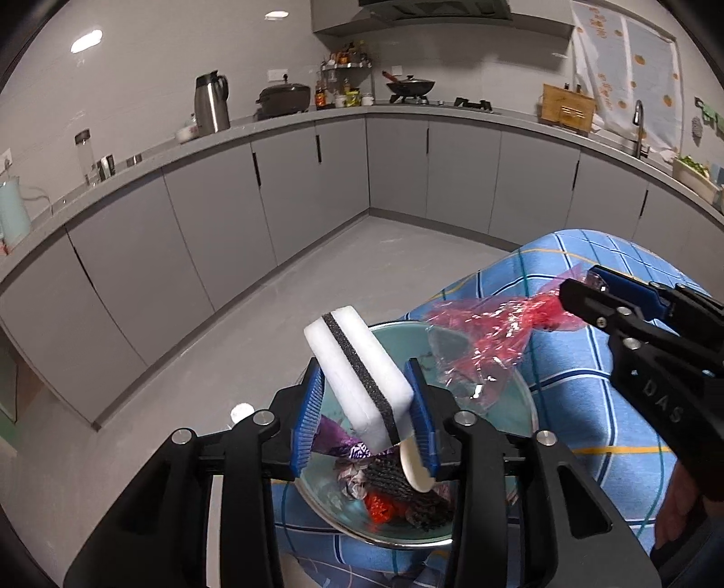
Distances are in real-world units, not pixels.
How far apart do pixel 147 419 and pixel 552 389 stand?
1.22 meters

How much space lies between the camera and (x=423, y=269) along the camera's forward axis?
142.2 centimetres

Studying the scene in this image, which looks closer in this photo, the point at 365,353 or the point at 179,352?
the point at 365,353

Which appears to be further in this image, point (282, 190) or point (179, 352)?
point (282, 190)

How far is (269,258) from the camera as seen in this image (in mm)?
1290

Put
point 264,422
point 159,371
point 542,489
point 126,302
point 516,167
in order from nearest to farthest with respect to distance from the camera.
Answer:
point 542,489, point 264,422, point 126,302, point 159,371, point 516,167

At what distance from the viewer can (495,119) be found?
107.0 cm

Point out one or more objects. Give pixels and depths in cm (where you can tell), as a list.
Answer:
- blue checked cloth (588,407): 16.9 cm
- purple wrapper (337,441): 24.1 cm
- grey floor (272,316): 119.9 cm
- glass bowl (521,398)
- red wrapper (383,509): 26.5 cm

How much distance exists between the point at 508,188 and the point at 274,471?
5.197 feet

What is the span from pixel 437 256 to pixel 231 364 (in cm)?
117.0

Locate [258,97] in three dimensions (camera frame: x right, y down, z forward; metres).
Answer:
(-0.670, -1.279, 1.356)

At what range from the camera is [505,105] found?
4.495 feet

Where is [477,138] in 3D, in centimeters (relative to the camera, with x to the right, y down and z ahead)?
(59.9, -83.1, 120.2)

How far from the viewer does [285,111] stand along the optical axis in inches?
49.15

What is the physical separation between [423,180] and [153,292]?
1.51 meters

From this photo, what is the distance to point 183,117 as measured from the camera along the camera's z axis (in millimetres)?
1033

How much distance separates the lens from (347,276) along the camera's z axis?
1.41 metres

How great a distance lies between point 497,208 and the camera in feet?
4.53
